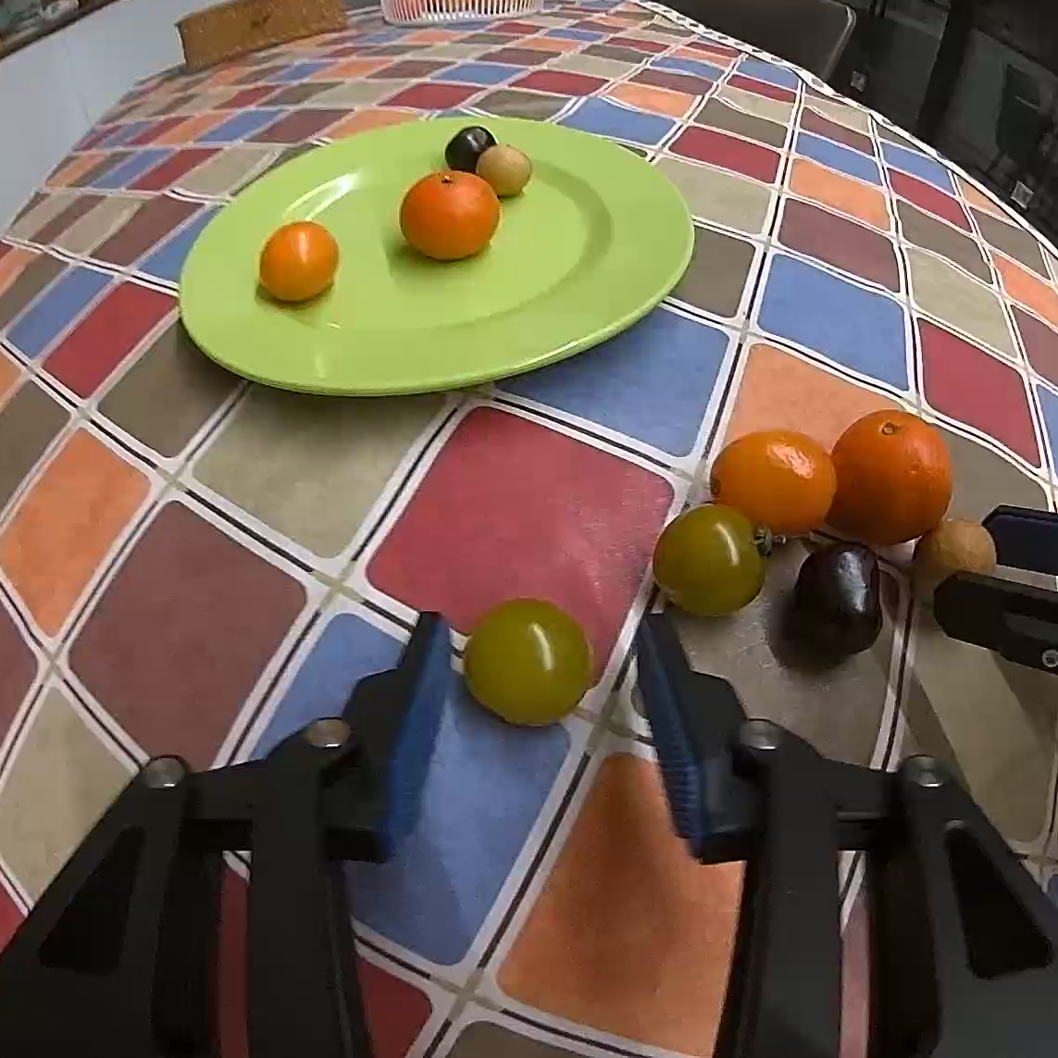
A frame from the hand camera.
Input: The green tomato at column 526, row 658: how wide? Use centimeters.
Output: I'd estimate 2.7 centimeters.
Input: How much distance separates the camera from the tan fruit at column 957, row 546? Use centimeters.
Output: Looks like 12.4 centimeters.
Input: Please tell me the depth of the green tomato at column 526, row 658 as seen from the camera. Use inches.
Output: Roughly 4.5 inches from the viewpoint.
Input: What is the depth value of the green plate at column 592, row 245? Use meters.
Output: Approximately 0.219 meters.
